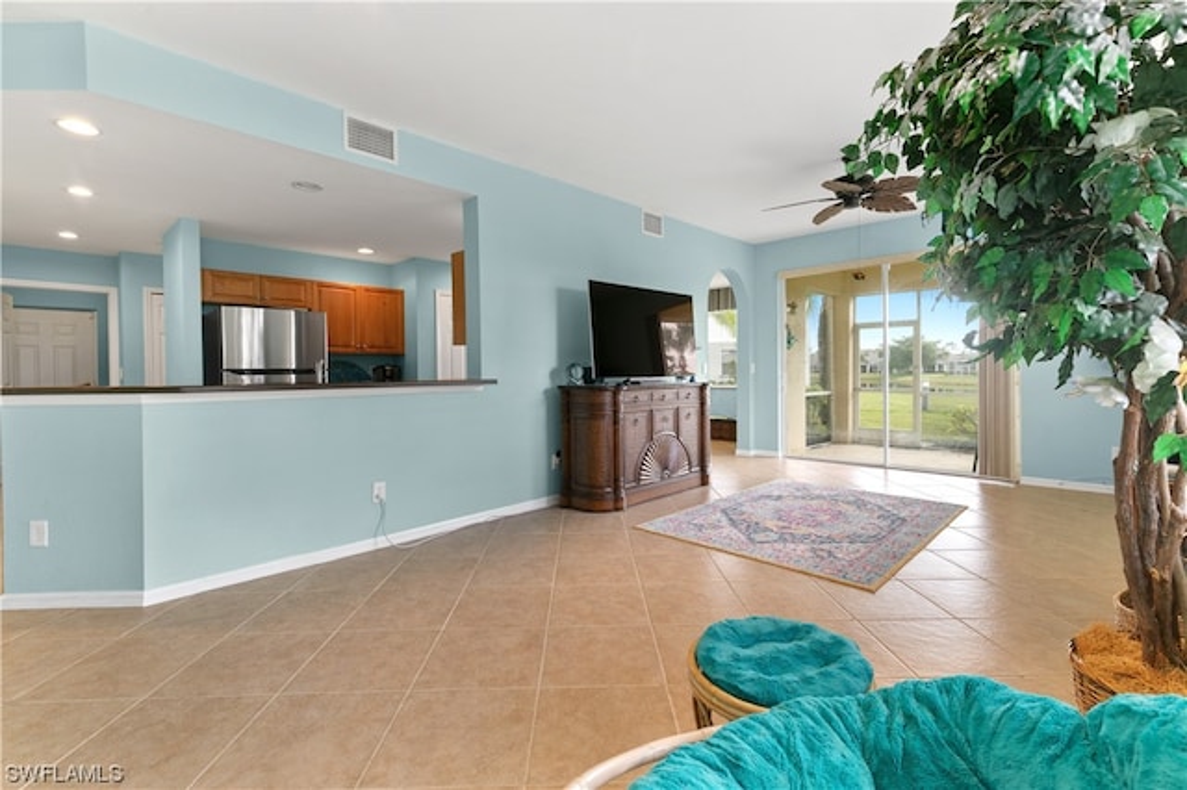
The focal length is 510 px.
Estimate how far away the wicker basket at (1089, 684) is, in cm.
108.9
